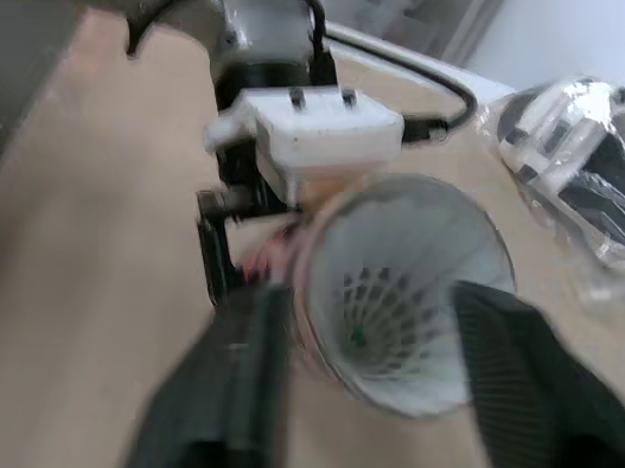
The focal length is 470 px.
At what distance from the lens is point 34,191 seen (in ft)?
0.893

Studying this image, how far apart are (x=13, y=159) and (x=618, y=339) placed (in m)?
0.467

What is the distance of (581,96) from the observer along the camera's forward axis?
0.472m

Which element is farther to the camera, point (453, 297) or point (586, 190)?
point (586, 190)

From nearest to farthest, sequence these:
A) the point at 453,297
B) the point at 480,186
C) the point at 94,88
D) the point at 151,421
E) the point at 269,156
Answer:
1. the point at 151,421
2. the point at 453,297
3. the point at 269,156
4. the point at 94,88
5. the point at 480,186

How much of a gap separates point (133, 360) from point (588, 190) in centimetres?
43.1

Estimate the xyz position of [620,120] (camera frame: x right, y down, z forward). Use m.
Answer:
(0.310, -0.114, 0.455)

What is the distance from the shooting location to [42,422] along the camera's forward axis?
188 millimetres

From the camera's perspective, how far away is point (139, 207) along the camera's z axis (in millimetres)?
289

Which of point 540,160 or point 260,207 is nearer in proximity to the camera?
point 260,207

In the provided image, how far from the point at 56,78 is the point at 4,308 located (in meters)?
0.208

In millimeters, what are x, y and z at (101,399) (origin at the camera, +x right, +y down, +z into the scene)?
(-93, 73, 202)

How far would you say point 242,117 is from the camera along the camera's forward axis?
176mm

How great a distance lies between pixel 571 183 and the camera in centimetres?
45.6

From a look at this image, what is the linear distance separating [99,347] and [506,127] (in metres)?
0.492

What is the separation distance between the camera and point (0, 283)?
22.5 centimetres

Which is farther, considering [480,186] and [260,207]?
[480,186]

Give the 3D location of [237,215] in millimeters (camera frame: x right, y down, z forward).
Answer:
(-32, -8, 200)

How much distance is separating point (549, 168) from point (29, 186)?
1.512ft

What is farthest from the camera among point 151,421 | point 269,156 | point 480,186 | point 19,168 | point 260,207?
point 480,186

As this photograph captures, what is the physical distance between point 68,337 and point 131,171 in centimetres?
12.9

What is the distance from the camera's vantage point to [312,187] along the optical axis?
0.516 ft

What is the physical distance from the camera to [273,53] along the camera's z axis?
0.203m
